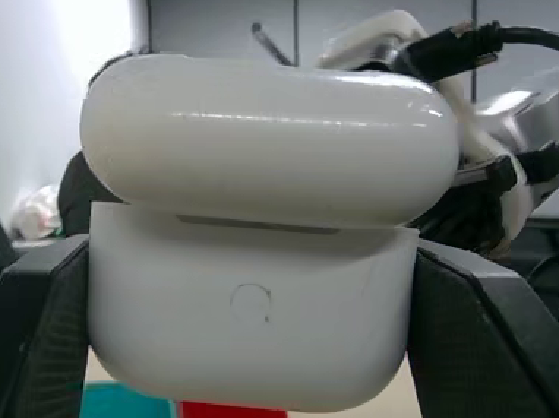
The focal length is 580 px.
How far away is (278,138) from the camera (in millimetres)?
76

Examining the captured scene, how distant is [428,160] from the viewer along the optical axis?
0.259 ft

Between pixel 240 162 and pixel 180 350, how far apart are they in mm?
31

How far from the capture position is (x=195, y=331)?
3.36 inches

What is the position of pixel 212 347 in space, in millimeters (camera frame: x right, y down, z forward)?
(-10, 21, 86)

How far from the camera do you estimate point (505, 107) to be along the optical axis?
36.7 cm

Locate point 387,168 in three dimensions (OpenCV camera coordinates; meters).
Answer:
(0.014, -0.005, 0.077)

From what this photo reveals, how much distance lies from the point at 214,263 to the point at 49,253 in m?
0.026

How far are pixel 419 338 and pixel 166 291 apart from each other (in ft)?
0.132

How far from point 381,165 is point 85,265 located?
0.048m

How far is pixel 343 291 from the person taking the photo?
0.281 feet

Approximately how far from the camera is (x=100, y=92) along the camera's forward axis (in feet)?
0.257

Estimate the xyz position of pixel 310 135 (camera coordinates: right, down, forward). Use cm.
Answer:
(0.4, -1.0, 7.6)

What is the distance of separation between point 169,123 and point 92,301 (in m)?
0.032

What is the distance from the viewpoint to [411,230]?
9.1 cm

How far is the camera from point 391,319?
3.46 inches

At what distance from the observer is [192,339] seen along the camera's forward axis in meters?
0.085

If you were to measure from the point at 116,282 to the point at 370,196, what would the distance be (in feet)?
0.129
